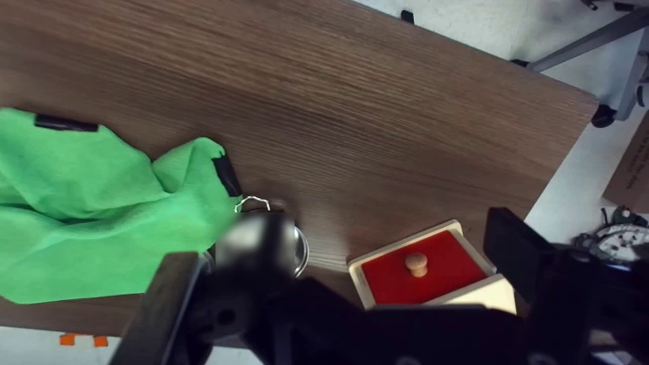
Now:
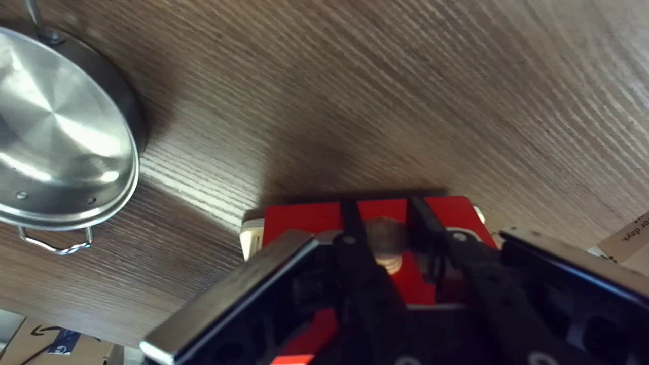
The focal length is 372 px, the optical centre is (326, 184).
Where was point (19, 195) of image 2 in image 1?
hidden
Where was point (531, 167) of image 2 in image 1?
[478, 199]
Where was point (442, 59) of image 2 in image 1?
[419, 173]
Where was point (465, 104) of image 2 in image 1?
[436, 185]
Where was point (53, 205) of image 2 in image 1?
hidden
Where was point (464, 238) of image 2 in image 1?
on the gripper
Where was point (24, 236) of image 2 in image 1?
hidden
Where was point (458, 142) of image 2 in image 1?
[440, 200]
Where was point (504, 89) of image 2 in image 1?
[450, 174]
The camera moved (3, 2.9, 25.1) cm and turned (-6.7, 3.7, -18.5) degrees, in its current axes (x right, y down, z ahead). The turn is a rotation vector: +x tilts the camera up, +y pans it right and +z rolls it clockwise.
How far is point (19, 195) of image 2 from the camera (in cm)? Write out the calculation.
Match in image 1: hidden, so can't triangulate
Depth: about 19.4 cm
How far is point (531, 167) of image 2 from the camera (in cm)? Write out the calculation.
Match in image 1: (478, 199)
Lens distortion: small
With the camera's turn undone = (478, 199) rotated by (6.7, -3.7, 18.5) degrees = (445, 199)
Disparity in x = 445 - 531 = -86 px
Pixels from centre = 445 - 326 = 119 px
Depth = (focal length * move right - pixels from centre * move ahead) / disparity = (372 * 3 - 119 * 25.1) / (-86) = (1116 - 2986.9) / (-86) = -1870.9 / (-86) = 21.8 cm
